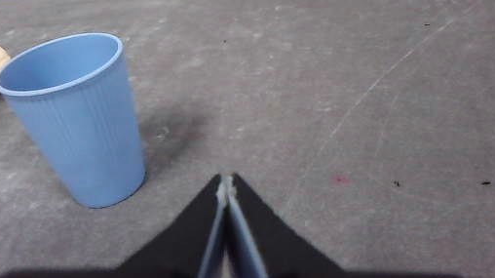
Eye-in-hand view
Is the cup at column 66, row 87 more than 130 mm in width? Reply YES or NO.
NO.
Distance of the cup at column 66, row 87 from the lens? Report lengths in millimetres. No need to be exact.
About 245 mm.
